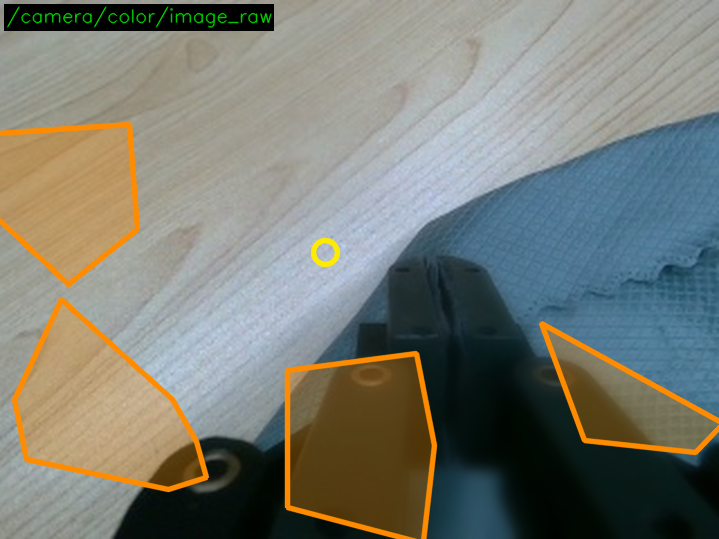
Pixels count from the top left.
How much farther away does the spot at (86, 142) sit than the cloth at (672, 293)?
4 centimeters
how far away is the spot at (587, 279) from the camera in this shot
12 centimeters
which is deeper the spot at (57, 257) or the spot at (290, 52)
the spot at (290, 52)
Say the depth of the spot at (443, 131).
16 centimeters
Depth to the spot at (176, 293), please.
14 centimeters
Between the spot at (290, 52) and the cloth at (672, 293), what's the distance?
14 centimeters
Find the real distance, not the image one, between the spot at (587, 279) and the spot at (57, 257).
15 centimeters
